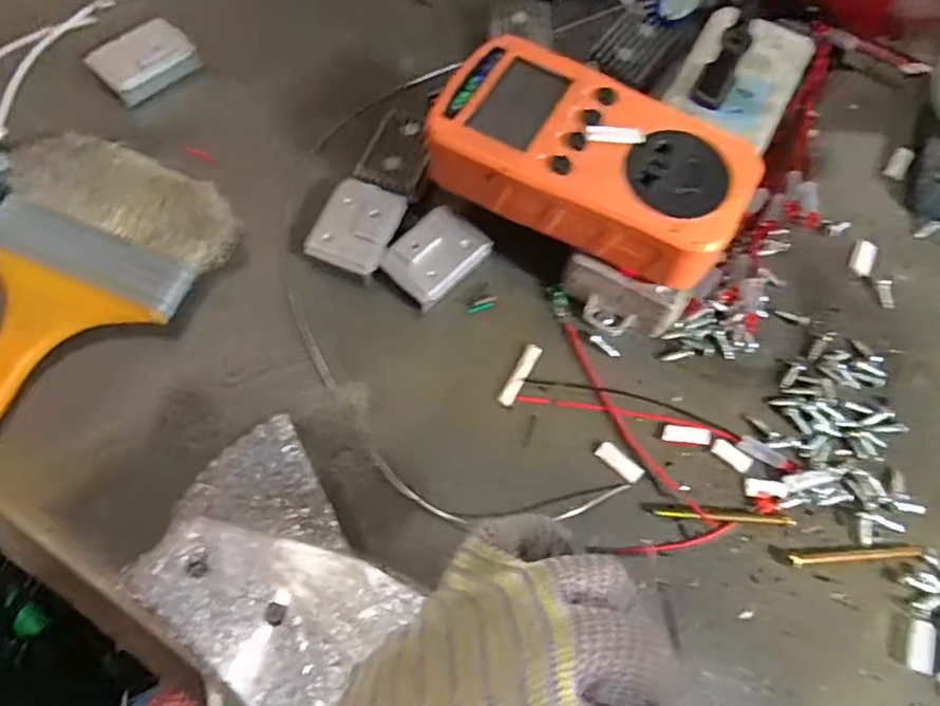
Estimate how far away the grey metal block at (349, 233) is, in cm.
29.4
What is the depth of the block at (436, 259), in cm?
29.0
